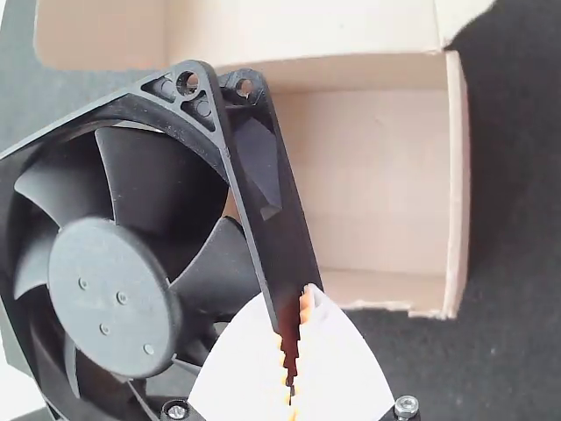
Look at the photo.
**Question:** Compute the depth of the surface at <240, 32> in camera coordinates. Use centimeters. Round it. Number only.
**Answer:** 24

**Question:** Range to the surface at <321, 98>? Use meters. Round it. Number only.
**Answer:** 0.33

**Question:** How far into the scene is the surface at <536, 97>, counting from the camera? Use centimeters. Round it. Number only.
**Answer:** 27

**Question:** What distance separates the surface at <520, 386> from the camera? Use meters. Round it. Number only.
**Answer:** 0.28

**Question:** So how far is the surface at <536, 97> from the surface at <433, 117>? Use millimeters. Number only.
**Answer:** 75

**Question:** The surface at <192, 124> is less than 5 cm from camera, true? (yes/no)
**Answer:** no

